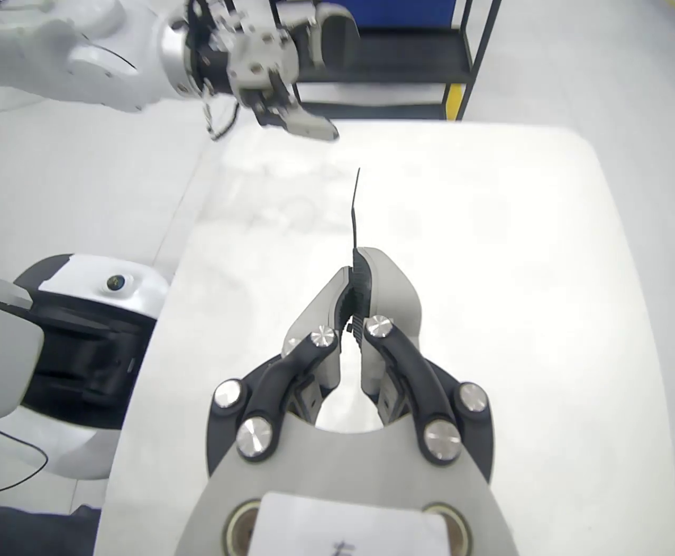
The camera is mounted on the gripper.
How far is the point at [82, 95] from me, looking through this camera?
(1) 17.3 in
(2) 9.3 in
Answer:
(2) 9.3 in
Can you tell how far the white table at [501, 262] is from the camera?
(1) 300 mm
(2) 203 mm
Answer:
(1) 300 mm
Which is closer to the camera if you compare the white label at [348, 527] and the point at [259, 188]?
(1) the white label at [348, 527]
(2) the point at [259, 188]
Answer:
(1) the white label at [348, 527]
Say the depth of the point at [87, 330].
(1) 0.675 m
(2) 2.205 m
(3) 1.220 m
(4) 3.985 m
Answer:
(1) 0.675 m
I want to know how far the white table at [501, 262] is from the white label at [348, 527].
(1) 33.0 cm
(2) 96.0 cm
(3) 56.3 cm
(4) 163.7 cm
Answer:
(1) 33.0 cm
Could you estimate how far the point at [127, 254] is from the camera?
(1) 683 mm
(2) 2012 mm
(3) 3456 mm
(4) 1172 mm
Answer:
(4) 1172 mm
